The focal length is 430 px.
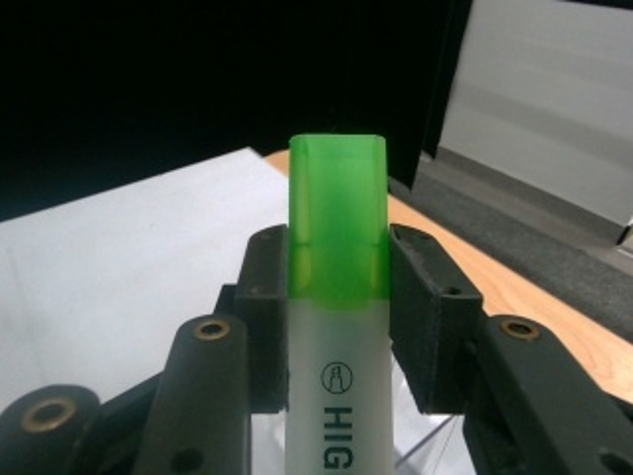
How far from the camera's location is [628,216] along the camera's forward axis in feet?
4.574

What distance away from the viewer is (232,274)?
1.261 feet

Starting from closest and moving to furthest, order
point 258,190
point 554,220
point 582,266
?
point 258,190, point 582,266, point 554,220

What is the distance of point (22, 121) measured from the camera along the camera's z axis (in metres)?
0.649

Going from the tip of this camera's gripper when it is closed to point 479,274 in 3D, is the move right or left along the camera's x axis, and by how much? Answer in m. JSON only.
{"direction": "right", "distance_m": 0.153}

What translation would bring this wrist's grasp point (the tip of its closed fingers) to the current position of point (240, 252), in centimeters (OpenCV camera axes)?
(-7.7, 0.8, 29.4)

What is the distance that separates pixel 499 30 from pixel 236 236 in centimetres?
147.4

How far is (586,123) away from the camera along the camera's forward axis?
139.4 centimetres

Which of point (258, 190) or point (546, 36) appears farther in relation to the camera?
point (546, 36)

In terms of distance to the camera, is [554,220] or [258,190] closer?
[258,190]

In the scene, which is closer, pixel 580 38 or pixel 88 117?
pixel 88 117

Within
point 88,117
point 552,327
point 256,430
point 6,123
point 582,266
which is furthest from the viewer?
point 582,266

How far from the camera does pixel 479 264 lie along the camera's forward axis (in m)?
0.431

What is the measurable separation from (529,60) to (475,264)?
1.320 meters

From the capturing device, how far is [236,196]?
48.0 cm

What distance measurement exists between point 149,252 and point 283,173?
0.716 ft

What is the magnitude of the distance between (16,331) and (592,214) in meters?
1.637

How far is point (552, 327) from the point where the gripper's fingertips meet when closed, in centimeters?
32.9

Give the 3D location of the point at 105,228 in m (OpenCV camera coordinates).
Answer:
(-0.214, -0.009, 0.428)

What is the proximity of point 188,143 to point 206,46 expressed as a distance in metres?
0.193

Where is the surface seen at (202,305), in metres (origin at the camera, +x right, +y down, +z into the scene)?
(-0.095, 0.057, 0.353)

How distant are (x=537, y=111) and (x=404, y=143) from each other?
0.547 meters

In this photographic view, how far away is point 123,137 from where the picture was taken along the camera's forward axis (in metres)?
0.776

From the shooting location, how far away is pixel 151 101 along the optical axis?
0.787m

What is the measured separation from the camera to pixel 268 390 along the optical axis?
0.072m

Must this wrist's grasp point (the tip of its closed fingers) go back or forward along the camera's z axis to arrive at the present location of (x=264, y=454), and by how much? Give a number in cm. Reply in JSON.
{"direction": "forward", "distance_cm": 14.8}

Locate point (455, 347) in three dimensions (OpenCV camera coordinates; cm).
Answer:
(2.3, 1.9, 7.3)
